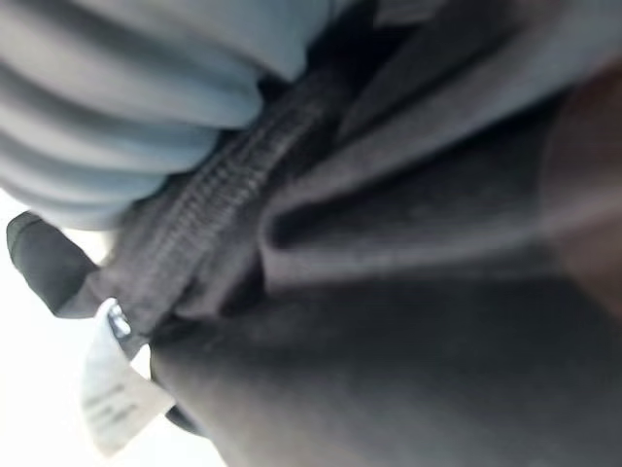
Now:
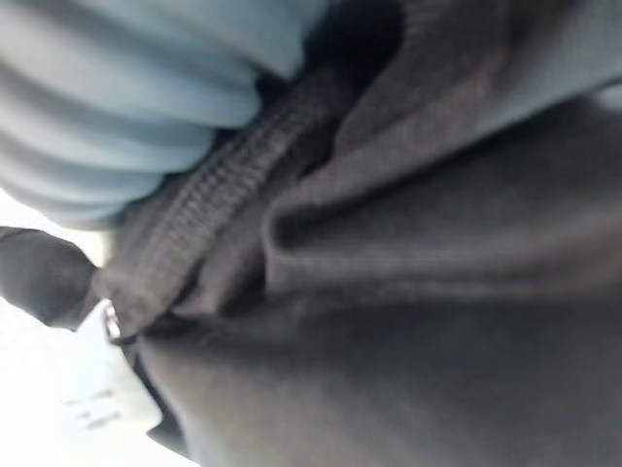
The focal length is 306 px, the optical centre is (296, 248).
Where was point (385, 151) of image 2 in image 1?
moved
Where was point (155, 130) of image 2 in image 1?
moved
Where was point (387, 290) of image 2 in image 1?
moved
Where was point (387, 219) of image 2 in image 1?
moved
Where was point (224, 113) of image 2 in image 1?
moved
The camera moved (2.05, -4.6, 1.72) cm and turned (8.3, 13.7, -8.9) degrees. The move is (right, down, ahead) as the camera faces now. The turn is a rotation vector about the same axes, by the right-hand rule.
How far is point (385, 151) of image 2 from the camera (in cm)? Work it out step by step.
Same point in image 1: it moved, so can't triangulate
Depth ~ 6.2 cm
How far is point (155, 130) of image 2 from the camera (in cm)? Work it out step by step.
Same point in image 1: it moved, so can't triangulate
Depth ~ 6.6 cm
